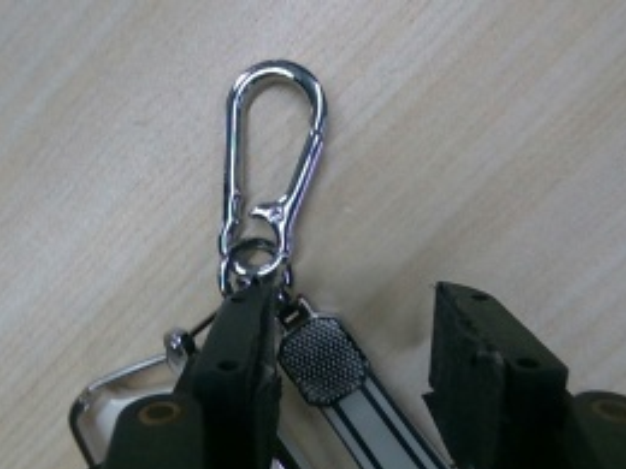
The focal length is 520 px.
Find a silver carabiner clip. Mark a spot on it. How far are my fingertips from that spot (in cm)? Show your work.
Where the fingertips would meet: at (357, 323), depth ≈ 11.4 cm
Silver carabiner clip: at (275, 70), depth ≈ 11.1 cm
Forward = object depth - fingertip depth = 11.1 - 11.4 = -0.3 cm
Right of the fingertips ≈ -1.8 cm
Down from the fingertips ≈ -5.4 cm
Straight-line distance = √(forward² + right² + down²) = √((-0.3)² + (-1.8)² + (-5.4)²) = 5.7 cm
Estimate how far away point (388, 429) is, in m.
0.12
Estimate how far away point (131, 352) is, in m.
0.12
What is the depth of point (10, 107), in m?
0.11
